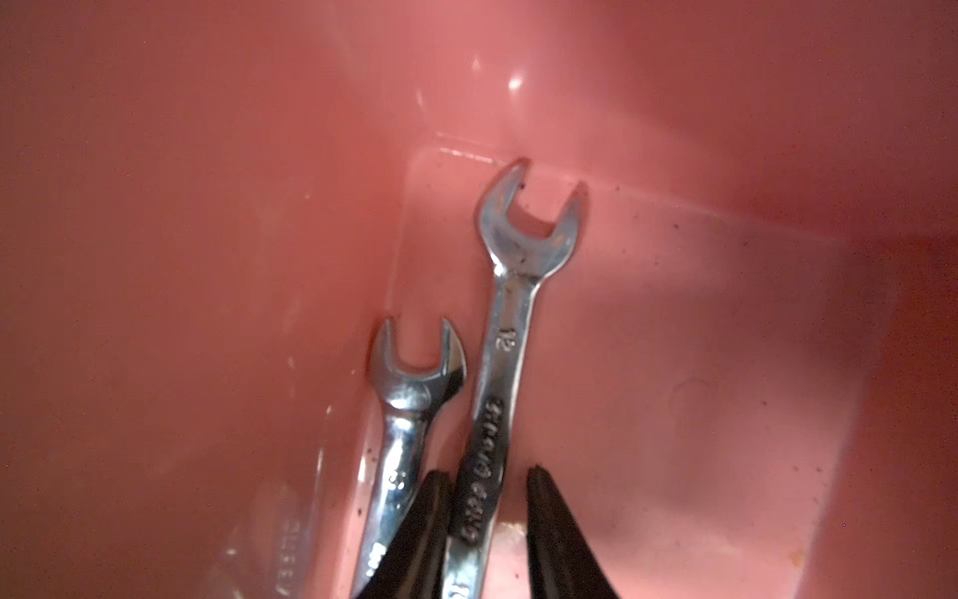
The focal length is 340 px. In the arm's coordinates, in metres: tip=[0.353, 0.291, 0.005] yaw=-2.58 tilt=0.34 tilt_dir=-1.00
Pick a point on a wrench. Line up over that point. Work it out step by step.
Wrench: at (510, 290)
Spot straight below the gripper: (480, 490)
Gap right in the picture ≈ 0.007 m
Gap up in the picture ≈ 0.053 m
Picture right, in the arm's axes = (cos(yaw), sin(yaw)) = (cos(-2.58), sin(-2.58)) = (-0.846, -0.533)
Picture up, in the arm's axes = (-sin(yaw), cos(yaw)) = (0.533, -0.846)
Move = gap right × picture right + gap up × picture up = 0.007 × (-0.846, -0.533) + 0.053 × (0.533, -0.846) = (0.022, -0.049) m
New position = tip + move = (0.353, 0.291) + (0.022, -0.049) = (0.375, 0.242) m
Distance to move = √(0.022² + (-0.049)²) = 0.054 m
Lined up to begin with (within 0.02 m)? 0.054 ≥ 0.02, so no
